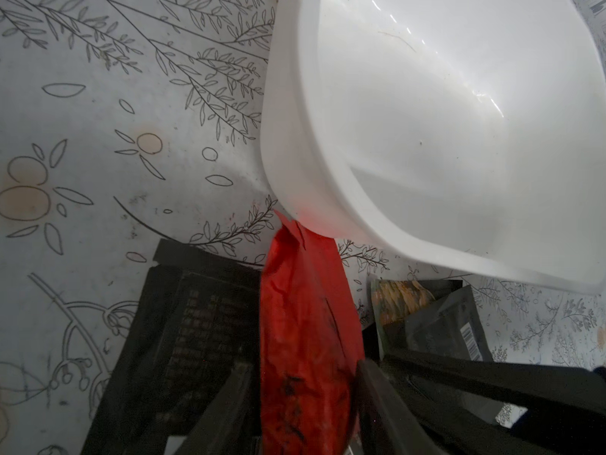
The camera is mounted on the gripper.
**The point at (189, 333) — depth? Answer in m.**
0.094

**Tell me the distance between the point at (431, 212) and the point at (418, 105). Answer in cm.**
6.9

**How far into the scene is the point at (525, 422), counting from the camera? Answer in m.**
0.108

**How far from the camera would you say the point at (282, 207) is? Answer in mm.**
127

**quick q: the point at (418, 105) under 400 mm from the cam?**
Yes.

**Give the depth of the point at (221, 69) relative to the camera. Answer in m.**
0.116

